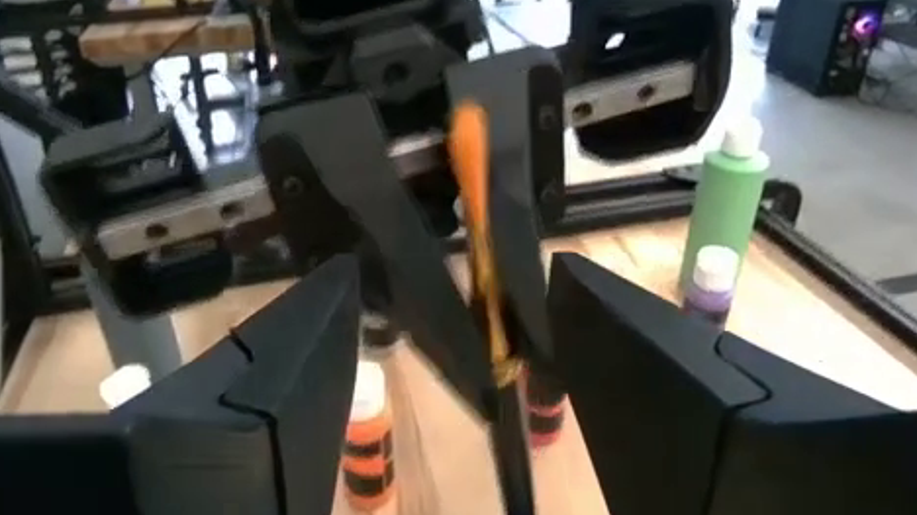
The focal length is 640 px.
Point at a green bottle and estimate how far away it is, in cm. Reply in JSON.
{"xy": [735, 165], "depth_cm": 51.8}
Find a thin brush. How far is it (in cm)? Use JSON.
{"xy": [471, 126], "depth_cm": 13.8}
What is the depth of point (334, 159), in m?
0.146
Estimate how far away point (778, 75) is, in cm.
337.9
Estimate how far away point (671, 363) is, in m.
0.068
